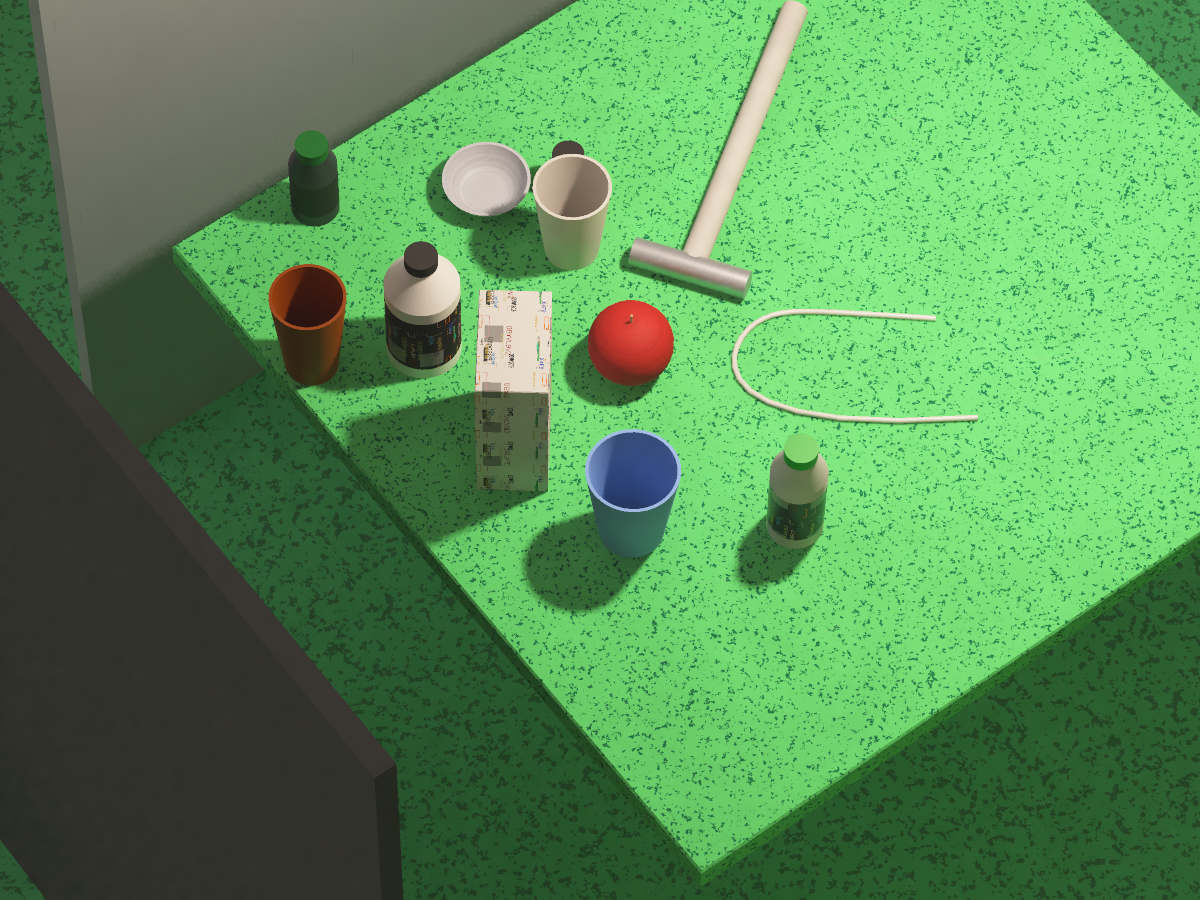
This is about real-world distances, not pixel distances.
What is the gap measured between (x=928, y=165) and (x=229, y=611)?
1128 mm

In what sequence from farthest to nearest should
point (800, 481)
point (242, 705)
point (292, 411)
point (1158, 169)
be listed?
1. point (292, 411)
2. point (1158, 169)
3. point (800, 481)
4. point (242, 705)

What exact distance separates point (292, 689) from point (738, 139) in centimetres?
107.4

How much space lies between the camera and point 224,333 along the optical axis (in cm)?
535.9

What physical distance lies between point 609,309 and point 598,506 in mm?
217

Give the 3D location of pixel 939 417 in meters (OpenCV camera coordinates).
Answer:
(0.304, -0.029, 4.707)

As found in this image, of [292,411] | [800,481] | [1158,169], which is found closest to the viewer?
[800,481]

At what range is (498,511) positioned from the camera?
15.283 feet

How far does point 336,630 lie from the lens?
531.3 cm

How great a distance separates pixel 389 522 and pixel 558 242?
0.709 meters

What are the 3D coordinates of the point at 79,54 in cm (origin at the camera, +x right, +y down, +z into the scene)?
(-47.6, -36.1, 480.4)

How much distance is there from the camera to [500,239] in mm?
4805

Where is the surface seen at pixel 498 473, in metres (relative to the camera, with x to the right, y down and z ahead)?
(-0.090, 0.021, 4.644)

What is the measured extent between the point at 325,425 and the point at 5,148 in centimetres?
103.0

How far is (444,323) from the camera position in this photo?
4.660 m

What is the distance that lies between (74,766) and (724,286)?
2.387ft

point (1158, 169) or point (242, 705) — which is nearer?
point (242, 705)

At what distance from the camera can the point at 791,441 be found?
4.546m

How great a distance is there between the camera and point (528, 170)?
189.54 inches

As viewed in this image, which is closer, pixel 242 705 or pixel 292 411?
pixel 242 705

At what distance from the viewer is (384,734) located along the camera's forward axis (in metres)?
5.253

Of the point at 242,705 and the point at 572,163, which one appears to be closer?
the point at 242,705

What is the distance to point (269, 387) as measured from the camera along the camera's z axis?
17.909 feet
